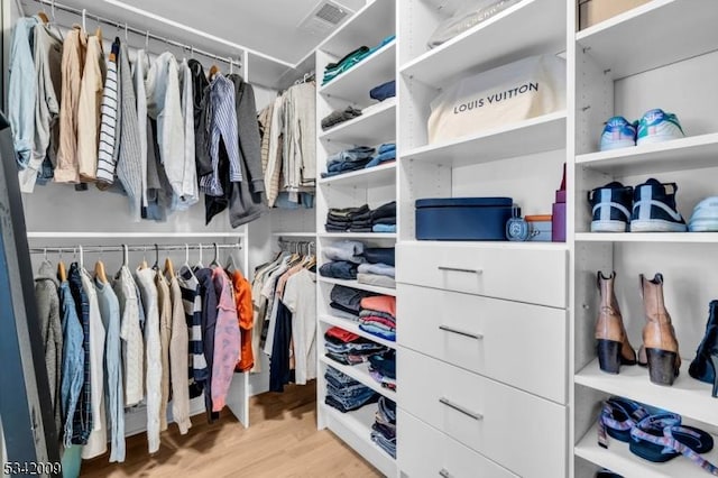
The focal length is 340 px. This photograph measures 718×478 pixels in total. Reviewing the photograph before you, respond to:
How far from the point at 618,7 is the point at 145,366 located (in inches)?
86.3

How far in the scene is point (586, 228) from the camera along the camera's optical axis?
974 mm

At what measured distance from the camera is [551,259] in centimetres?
94

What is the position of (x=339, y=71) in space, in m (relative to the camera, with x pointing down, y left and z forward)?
(-0.89, 0.10, 1.81)

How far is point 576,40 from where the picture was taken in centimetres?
92

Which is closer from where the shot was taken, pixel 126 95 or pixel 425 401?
pixel 425 401

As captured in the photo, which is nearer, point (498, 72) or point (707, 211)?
point (707, 211)

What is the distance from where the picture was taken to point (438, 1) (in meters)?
1.50

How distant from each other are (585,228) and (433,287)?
1.68 ft

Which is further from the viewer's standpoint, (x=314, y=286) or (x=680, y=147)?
(x=314, y=286)

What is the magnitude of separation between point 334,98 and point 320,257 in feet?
3.09

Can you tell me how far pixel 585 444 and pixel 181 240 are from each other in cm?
219

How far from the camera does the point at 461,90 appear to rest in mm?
1327

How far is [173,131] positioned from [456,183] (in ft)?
4.56

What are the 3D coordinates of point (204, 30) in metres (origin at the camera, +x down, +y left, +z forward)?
(-1.27, 0.94, 2.07)

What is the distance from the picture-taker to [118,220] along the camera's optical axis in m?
1.95

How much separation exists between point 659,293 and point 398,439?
1.06 m

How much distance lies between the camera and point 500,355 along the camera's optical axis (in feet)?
3.44

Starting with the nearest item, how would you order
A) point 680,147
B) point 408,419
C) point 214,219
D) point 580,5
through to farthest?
point 680,147, point 580,5, point 408,419, point 214,219

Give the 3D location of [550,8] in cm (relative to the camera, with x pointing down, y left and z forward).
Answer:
(-68, -56, 100)

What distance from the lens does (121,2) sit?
1.67 m

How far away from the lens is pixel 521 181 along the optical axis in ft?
4.51

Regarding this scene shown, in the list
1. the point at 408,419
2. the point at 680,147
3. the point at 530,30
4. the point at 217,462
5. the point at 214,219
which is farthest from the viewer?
the point at 214,219
